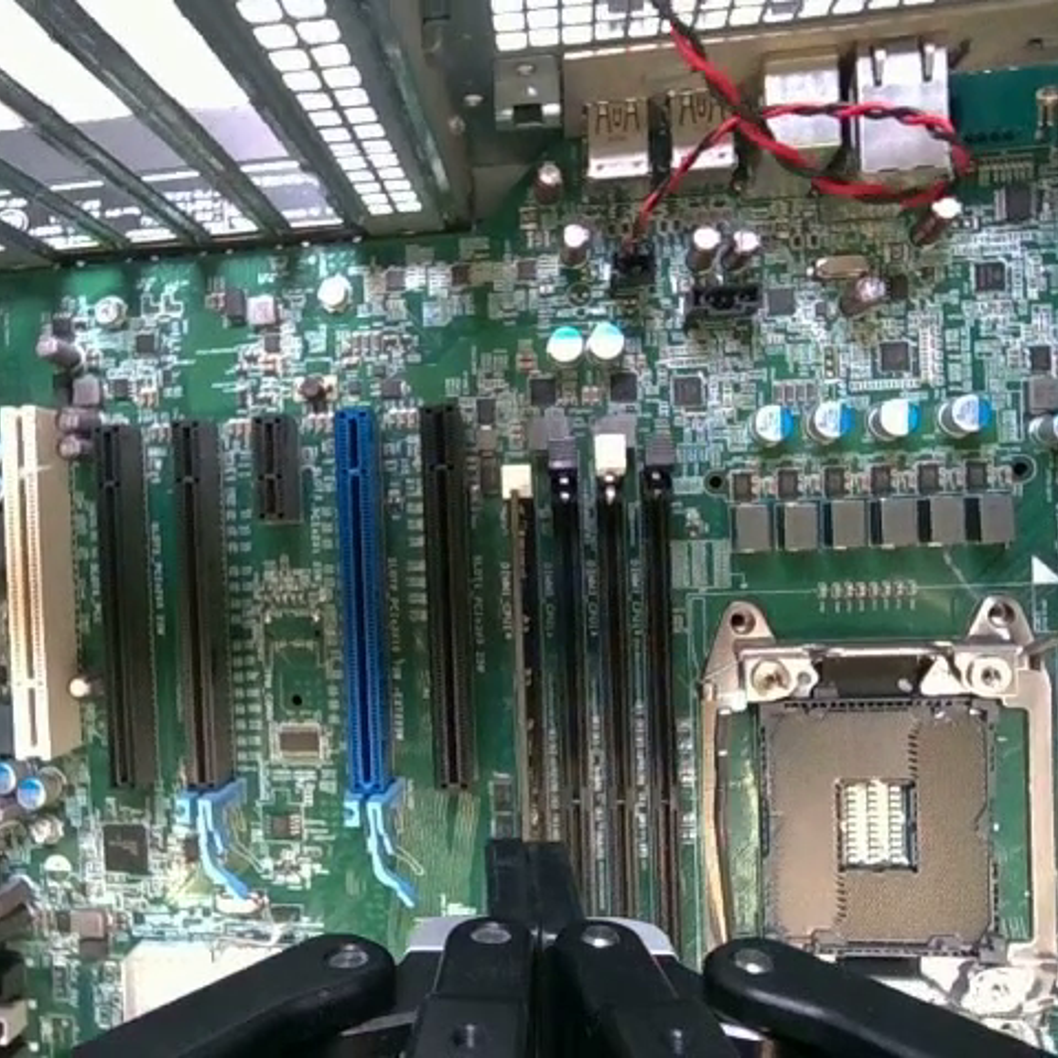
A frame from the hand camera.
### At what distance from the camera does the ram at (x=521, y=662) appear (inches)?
Approximately 8.1 inches.

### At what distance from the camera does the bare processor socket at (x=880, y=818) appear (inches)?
Approximately 7.8 inches.

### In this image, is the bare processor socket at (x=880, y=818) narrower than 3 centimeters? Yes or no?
No.

